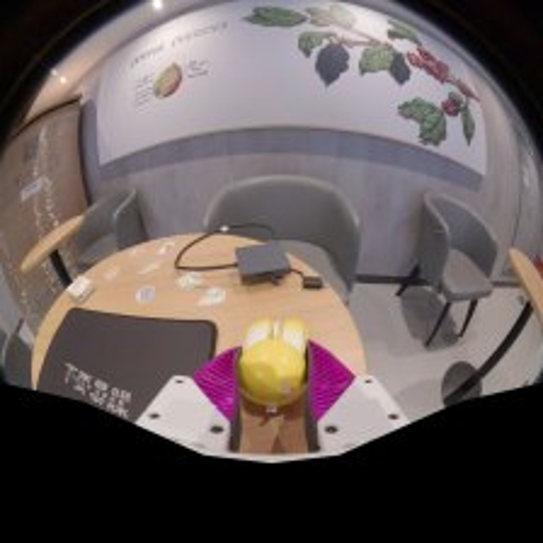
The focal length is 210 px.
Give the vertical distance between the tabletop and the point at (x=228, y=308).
0.0 centimetres
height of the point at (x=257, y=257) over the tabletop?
3.2 centimetres
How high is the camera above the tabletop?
19.6 centimetres
